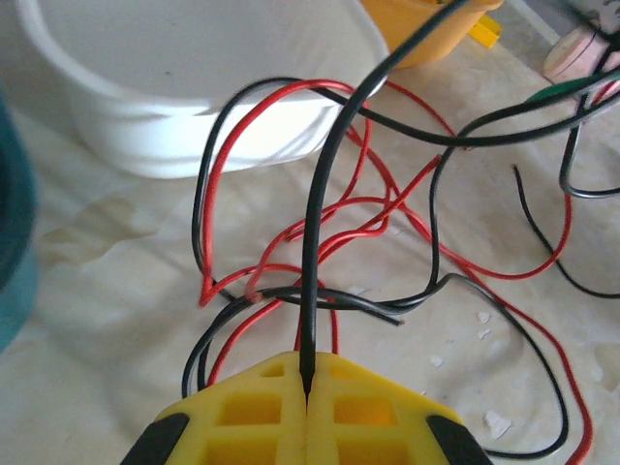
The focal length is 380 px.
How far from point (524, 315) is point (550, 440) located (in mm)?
68

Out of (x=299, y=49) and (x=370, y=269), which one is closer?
(x=370, y=269)

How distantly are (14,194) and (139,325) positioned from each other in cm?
7.5

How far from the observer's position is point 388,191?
228 millimetres

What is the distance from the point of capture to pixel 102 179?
0.598 ft

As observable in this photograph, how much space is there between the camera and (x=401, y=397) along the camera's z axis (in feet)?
0.23

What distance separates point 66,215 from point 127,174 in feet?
0.11

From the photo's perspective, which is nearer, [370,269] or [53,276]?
[53,276]

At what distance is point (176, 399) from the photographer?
0.15m

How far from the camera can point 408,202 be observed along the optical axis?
246mm

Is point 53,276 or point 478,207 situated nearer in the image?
point 53,276

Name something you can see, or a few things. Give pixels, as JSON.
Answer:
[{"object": "black cable", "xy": [312, 252]}]

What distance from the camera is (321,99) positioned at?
0.16m

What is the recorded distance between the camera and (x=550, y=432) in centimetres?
20.0

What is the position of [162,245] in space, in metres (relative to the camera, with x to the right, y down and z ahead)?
(-0.066, 0.005, 0.177)

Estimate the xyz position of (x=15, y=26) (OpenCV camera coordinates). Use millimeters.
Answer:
(-158, -115, 207)

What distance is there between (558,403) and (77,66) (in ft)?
0.92

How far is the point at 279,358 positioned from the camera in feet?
0.29
